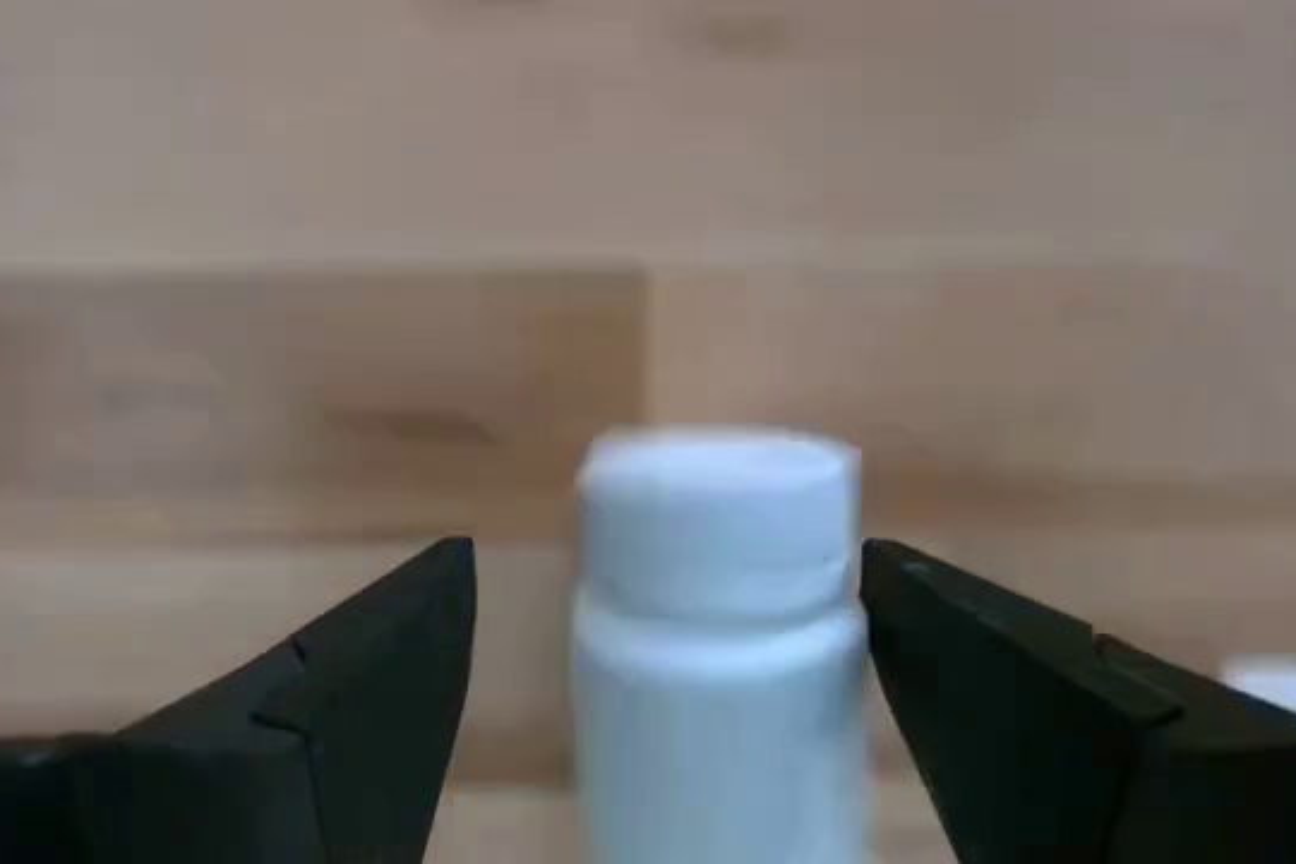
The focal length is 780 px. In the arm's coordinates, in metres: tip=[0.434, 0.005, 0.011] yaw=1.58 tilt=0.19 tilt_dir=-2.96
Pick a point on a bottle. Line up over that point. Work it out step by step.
Bottle: at (718, 620)
Going straight down, the gripper lands at: (683, 566)
Gap right in the picture ~ 0.004 m
Gap up in the picture ~ -0.004 m
Picture right, in the arm's axes = (cos(yaw), sin(yaw)) = (cos(1.58), sin(1.58)) = (-0.009, 1.000)
Picture up, in the arm's axes = (-sin(yaw), cos(yaw)) = (-1.000, -0.009)
Move = gap right * picture right + gap up * picture up = 0.004 * (-0.009, 1.000) + (-0.004) * (-1.000, -0.009) = (0.004, 0.004) m
Goal = tip + move = (0.434, 0.005) + (0.004, 0.004) = (0.438, 0.009) m
Distance to move = sqrt(0.004**2 + 0.004**2) = 0.006 m
Lined up before the move (within 0.02 m)? 0.006 < 0.02, so yes
